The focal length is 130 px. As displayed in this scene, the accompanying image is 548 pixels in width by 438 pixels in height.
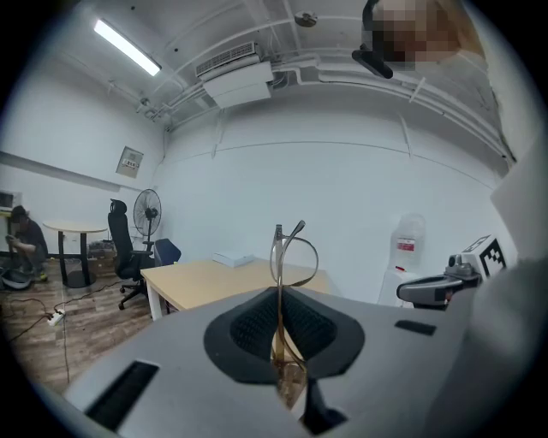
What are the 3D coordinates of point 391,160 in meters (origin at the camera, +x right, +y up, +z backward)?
(1.273, 0.657, -1.073)

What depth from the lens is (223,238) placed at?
1.511m

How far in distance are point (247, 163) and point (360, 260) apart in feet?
5.515

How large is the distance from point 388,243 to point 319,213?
75.4cm

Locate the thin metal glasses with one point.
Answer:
(278, 265)

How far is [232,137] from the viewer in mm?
1705

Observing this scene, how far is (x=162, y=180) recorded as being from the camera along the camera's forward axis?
2.146 m

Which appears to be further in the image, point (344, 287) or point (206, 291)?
point (344, 287)

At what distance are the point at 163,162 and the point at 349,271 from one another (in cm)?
391.8

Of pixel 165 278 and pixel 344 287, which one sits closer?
pixel 165 278

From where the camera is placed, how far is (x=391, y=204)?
104.2 cm

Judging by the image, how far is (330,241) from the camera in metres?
1.177

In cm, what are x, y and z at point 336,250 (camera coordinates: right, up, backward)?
(56.6, -29.4, -115.3)

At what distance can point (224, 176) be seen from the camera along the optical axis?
5.337ft

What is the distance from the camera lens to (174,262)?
1049mm

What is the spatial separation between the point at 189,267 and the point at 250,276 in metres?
0.429

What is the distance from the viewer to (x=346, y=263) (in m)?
1.110

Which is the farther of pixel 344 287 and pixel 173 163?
pixel 173 163
